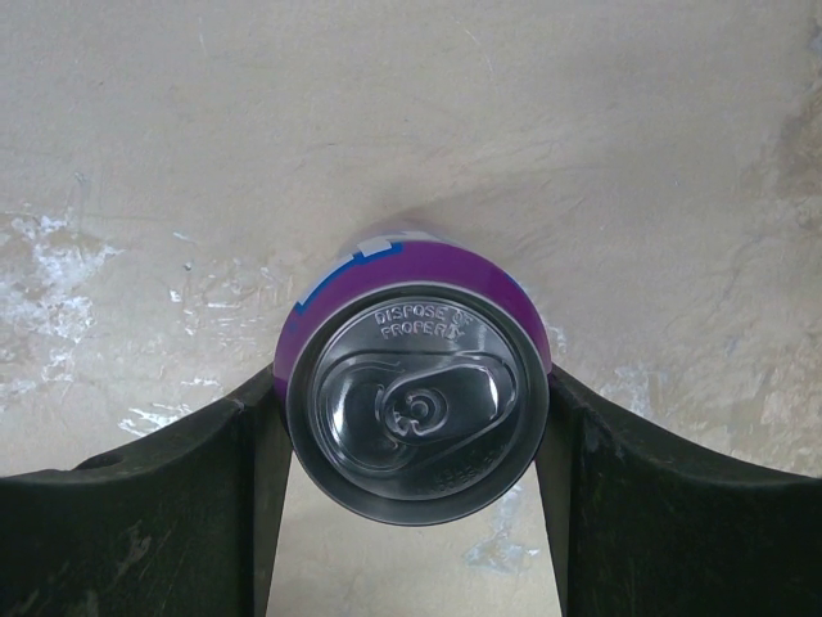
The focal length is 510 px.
Question: How broad is the can in mm? A rough figure will do.
Answer: 65 mm

Question: i need the depth for the can
Give it in mm. A rough figure will do.
Answer: 108 mm

